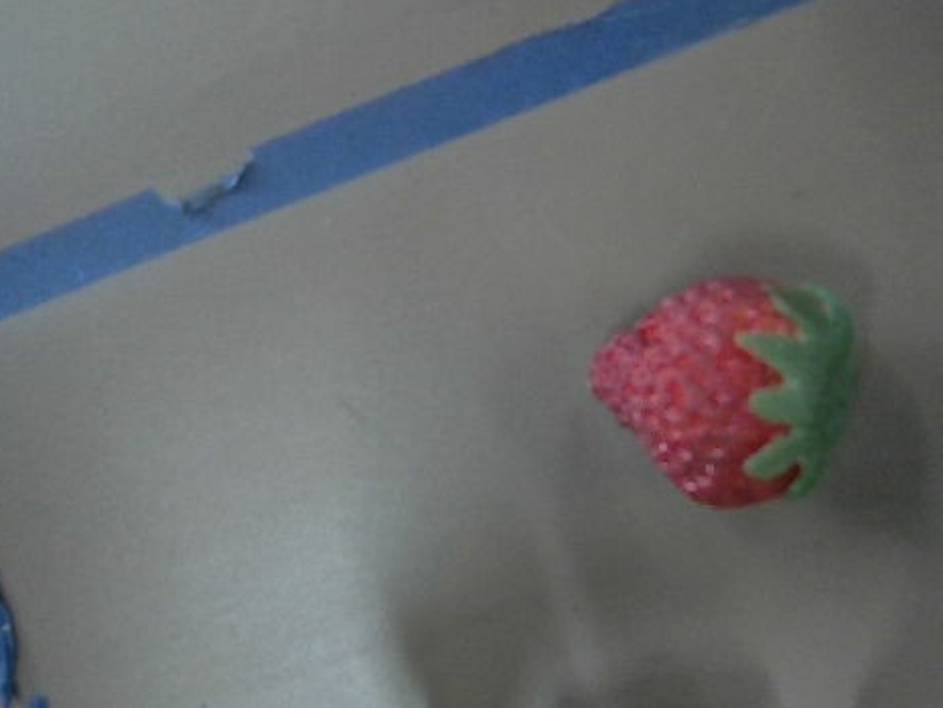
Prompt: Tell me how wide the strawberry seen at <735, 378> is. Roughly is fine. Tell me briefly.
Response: The width of the strawberry seen at <735, 378> is 3 centimetres.

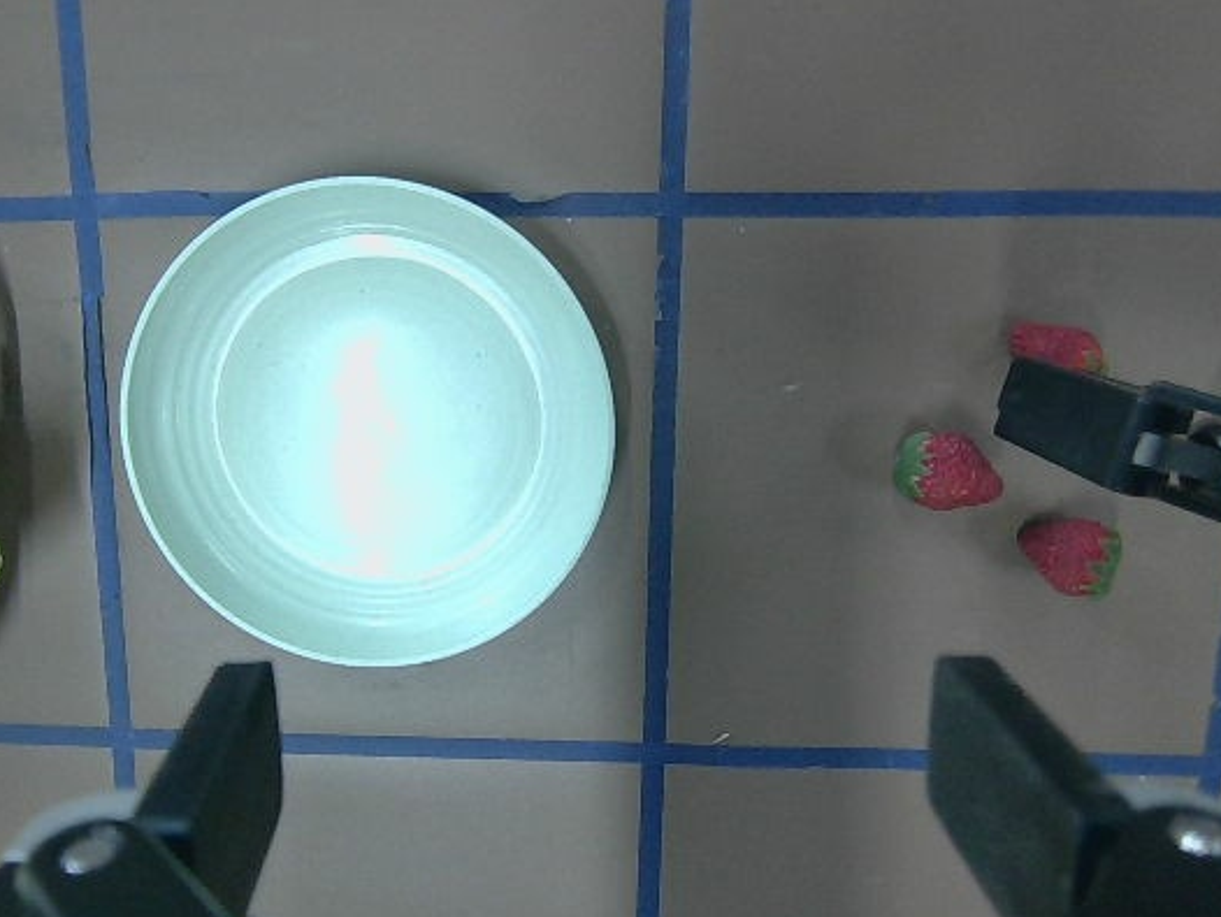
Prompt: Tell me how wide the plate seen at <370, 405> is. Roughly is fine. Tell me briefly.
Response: The width of the plate seen at <370, 405> is 19 centimetres.

